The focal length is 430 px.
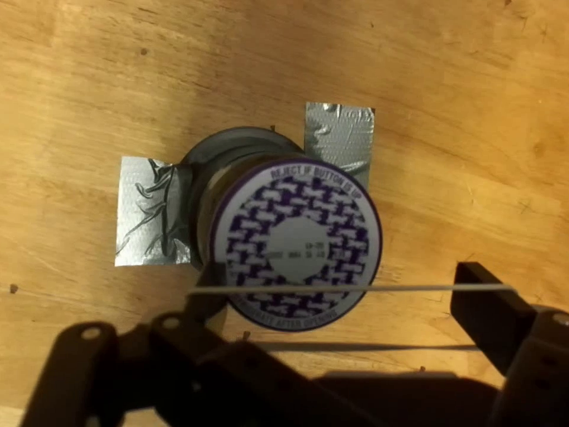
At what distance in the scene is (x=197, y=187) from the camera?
26.1cm

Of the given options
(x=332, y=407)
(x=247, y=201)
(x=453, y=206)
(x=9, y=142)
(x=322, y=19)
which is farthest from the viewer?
(x=453, y=206)

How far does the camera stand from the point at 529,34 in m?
0.320

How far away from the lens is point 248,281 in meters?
0.156

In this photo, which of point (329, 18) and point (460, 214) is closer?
point (329, 18)

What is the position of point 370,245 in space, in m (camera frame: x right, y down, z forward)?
(0.032, 0.012, 0.166)

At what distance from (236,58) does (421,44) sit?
0.416ft

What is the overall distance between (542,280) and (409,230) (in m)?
0.119

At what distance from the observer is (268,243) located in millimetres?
155

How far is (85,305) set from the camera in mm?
274

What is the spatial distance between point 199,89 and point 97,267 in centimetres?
13.1

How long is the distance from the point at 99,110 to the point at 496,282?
232mm

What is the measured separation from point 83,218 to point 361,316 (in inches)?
7.94

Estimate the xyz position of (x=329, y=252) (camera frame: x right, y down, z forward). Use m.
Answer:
(0.017, 0.015, 0.162)

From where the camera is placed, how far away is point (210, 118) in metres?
0.277

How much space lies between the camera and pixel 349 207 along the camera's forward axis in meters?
0.161

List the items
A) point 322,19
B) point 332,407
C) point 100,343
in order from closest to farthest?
point 332,407, point 100,343, point 322,19

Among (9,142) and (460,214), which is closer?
(9,142)

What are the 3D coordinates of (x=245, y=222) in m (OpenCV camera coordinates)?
(-0.014, 0.003, 0.152)

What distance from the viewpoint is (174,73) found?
268 mm

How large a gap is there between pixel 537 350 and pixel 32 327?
277 millimetres

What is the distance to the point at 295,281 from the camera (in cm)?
16.0
